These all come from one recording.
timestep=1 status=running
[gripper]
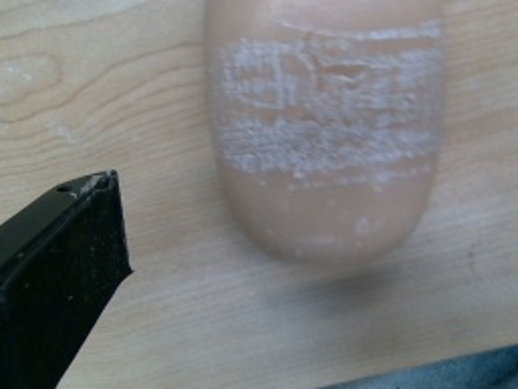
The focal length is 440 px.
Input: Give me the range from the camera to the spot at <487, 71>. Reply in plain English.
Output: Seen from the camera, the spot at <487, 71> lies at a depth of 4.5 in.
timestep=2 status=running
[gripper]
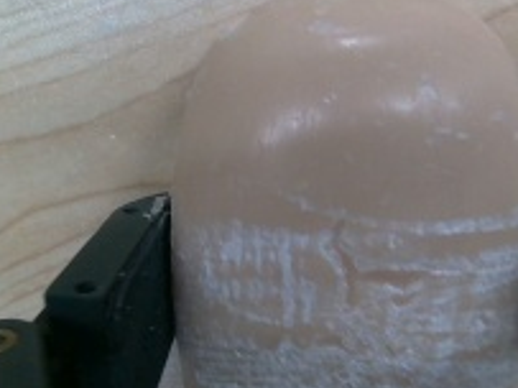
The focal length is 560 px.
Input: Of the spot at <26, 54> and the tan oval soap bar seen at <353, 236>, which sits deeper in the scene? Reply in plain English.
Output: From the camera's viewpoint, the farther of the spot at <26, 54> and the tan oval soap bar seen at <353, 236> is the spot at <26, 54>.
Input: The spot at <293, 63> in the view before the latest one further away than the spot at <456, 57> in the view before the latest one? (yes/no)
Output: No
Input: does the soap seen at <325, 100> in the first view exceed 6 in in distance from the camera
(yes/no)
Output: No
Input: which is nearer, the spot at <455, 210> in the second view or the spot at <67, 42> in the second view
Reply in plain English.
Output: The nearer to the camera, of the spot at <455, 210> in the second view and the spot at <67, 42> in the second view, is the spot at <455, 210> in the second view.
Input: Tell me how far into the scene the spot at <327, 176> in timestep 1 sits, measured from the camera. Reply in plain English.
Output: The distance between the lens and the spot at <327, 176> in timestep 1 is 4.0 in.
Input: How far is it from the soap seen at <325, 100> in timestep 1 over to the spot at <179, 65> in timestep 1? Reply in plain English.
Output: Straight-line distance, the soap seen at <325, 100> in timestep 1 to the spot at <179, 65> in timestep 1: 1.9 in.
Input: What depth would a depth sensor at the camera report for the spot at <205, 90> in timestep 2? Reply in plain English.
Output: The picture puts the spot at <205, 90> in timestep 2 at a depth of 2.9 in.
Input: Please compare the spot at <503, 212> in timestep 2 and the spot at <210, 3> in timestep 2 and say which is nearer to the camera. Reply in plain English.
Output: The nearer to the camera, of the spot at <503, 212> in timestep 2 and the spot at <210, 3> in timestep 2, is the spot at <503, 212> in timestep 2.
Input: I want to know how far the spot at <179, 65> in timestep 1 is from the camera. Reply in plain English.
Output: Seen from the camera, the spot at <179, 65> in timestep 1 lies at a depth of 4.8 in.
